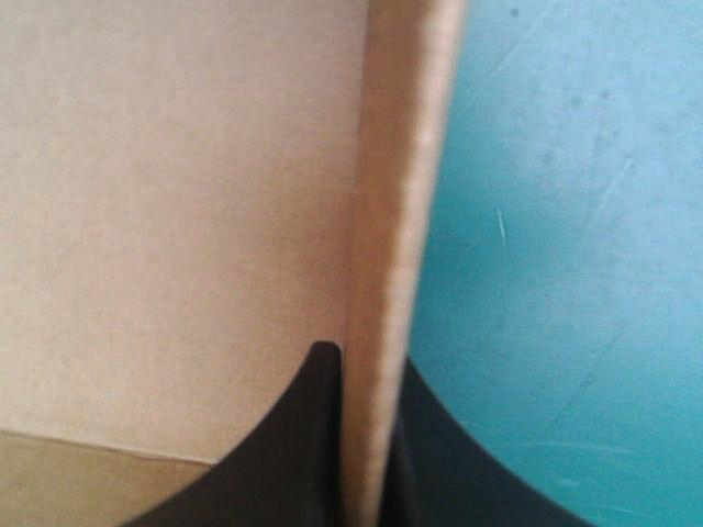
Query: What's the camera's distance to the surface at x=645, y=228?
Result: 14.7 centimeters
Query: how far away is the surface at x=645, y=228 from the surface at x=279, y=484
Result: 12.3 centimeters
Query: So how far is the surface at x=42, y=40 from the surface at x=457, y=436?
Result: 14.9 centimeters
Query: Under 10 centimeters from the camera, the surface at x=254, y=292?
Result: nope
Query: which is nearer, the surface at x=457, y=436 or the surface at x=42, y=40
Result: the surface at x=457, y=436
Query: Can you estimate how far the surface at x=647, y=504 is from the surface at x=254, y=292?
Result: 13.9 centimeters
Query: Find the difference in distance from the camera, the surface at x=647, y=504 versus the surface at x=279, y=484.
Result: 10.3 centimeters
